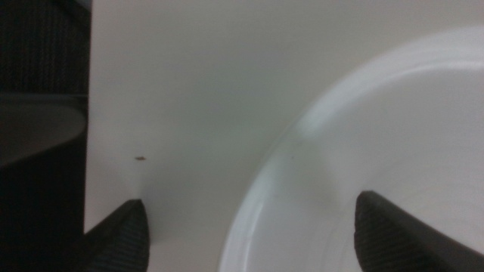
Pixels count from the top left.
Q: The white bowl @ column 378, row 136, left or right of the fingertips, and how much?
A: 4.9 centimeters right
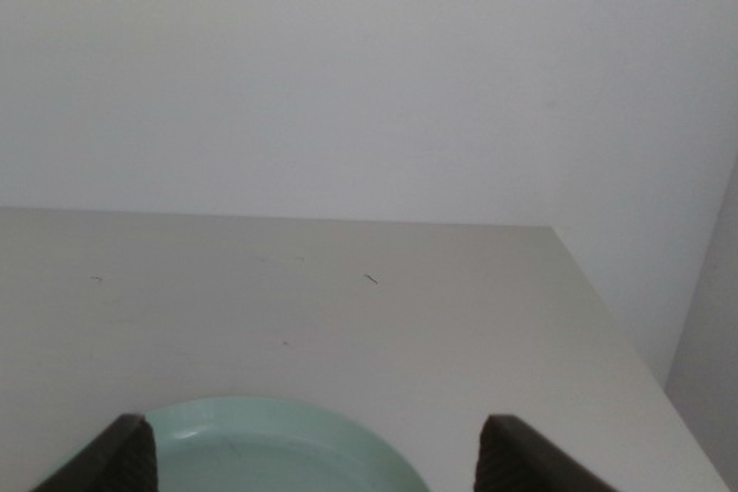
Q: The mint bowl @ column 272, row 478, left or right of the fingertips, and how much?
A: 1.1 centimeters left
